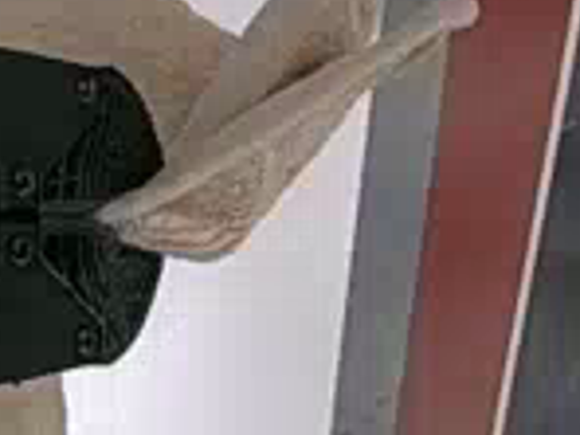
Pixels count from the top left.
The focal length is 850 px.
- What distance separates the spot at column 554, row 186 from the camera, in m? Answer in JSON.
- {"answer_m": 3.34}
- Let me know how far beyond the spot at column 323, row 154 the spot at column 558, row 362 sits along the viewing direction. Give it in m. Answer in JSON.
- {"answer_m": 3.42}
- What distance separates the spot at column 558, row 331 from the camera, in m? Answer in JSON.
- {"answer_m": 3.84}
